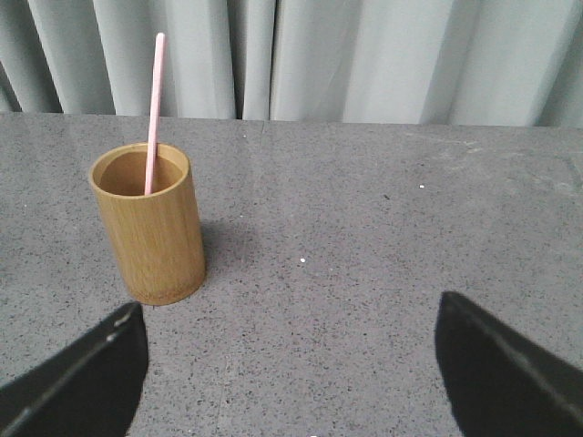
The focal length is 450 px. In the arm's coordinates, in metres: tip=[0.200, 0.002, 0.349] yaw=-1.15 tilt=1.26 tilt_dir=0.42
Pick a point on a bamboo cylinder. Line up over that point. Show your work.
Bamboo cylinder: at (152, 229)
Spot straight below the gripper: below the image
Offset right in the image ≈ -0.115 m
Offset up in the image ≈ 0.197 m
Image right, in the arm's axes = (cos(yaw), sin(yaw)) = (cos(-1.15), sin(-1.15)) = (0.408, -0.913)
Image up, in the arm's axes = (-sin(yaw), cos(yaw)) = (0.913, 0.408)
Move = offset right × image right + offset up × image up = -0.115 × (0.408, -0.913) + 0.197 × (0.913, 0.408) = (0.133, 0.185) m
Goal = tip + move = (0.200, 0.002) + (0.133, 0.185) = (0.333, 0.187) m
Distance to move = √(0.133² + 0.185²) = 0.228 m
Already lined up (within 0.02 m)? 0.228 ≥ 0.02, so no
